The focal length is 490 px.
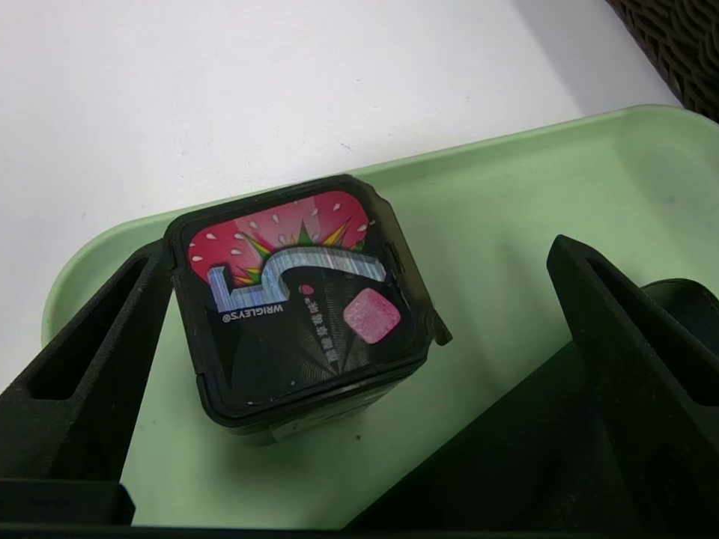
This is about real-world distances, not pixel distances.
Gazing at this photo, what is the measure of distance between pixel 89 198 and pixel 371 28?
147 millimetres

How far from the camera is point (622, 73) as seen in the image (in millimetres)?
234

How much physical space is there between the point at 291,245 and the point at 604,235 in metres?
0.151

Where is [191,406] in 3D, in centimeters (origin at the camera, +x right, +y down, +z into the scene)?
(-5.4, 4.4, 15.2)

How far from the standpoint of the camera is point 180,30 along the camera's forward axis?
21.4cm

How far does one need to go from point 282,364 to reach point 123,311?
1.26 inches

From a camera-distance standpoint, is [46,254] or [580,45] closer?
[46,254]

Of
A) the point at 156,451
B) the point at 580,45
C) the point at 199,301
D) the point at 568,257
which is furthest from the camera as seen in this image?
the point at 580,45

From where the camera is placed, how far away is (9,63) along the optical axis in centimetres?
19.6

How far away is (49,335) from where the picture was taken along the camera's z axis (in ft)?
0.477

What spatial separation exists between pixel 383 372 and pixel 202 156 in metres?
0.139

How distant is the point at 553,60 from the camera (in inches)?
9.15

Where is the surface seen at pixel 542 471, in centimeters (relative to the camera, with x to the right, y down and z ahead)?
(4.5, 5.0, 12.3)

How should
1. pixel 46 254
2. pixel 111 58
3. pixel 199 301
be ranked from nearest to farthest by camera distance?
pixel 199 301 < pixel 46 254 < pixel 111 58

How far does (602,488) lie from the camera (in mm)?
123

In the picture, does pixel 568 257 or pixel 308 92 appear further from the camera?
pixel 308 92

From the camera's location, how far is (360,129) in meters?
0.204

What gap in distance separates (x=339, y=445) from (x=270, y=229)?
0.090m

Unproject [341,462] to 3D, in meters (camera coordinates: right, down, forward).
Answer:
(-0.006, 0.060, 0.152)

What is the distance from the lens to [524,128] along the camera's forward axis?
0.215 m

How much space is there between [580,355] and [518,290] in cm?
7.8

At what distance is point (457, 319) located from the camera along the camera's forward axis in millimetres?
175

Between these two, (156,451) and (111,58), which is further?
(111,58)
